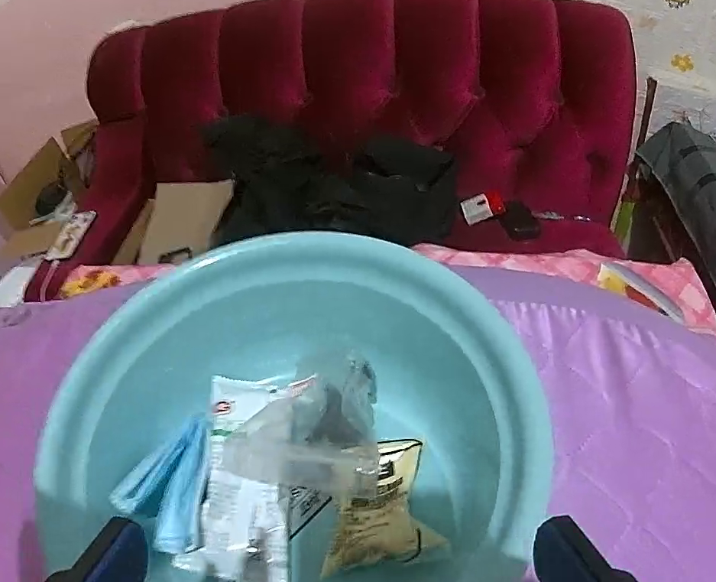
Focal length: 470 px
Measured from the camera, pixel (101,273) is 50.1 cm away.
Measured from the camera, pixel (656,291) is 38.5 cm away.
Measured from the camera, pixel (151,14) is 94.1 cm away.
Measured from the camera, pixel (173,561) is 23.3 cm away.
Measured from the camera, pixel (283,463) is 22.7 cm away.
